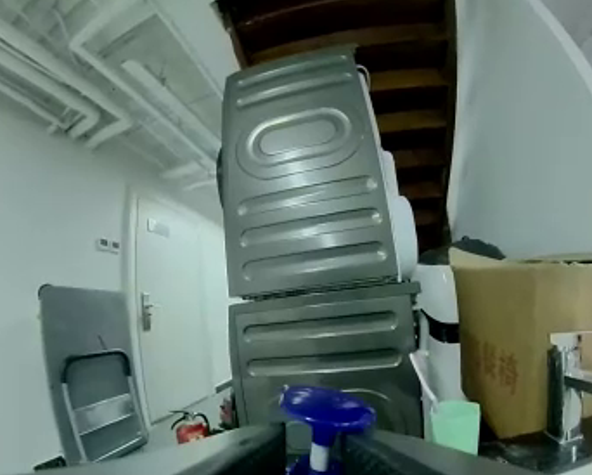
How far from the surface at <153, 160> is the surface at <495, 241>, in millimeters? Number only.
3032
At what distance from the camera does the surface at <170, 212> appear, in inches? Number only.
107.0
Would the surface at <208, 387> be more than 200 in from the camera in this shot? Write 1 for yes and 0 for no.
0
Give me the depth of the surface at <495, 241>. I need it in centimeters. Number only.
143.4
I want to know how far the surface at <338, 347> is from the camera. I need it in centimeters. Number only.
60.4
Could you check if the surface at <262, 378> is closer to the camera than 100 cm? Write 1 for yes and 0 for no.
1
